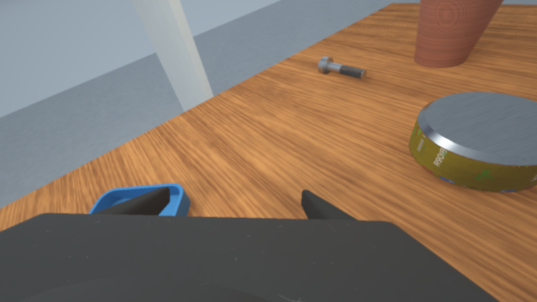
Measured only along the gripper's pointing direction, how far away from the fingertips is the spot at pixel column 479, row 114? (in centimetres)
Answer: Approximately 1.8 cm.
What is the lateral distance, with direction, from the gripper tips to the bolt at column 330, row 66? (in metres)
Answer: Right by 0.119 m.
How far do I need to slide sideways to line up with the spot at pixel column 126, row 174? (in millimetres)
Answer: Left by 136 mm.
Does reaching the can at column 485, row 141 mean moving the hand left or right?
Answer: Right.
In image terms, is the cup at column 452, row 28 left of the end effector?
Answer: No.
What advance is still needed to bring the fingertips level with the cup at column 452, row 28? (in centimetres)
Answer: Approximately 12.0 cm.
